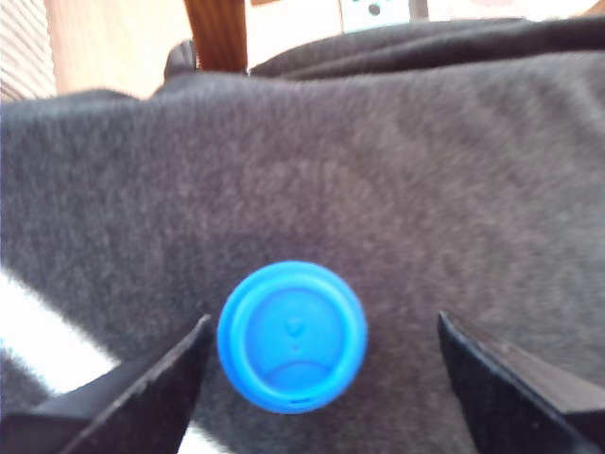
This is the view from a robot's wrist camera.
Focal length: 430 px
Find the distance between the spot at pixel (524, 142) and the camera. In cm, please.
16.8 cm

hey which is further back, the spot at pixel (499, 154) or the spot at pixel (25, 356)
the spot at pixel (499, 154)

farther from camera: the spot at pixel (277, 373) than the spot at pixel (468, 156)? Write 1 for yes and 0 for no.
0

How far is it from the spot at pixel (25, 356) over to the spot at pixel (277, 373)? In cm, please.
8.3 cm

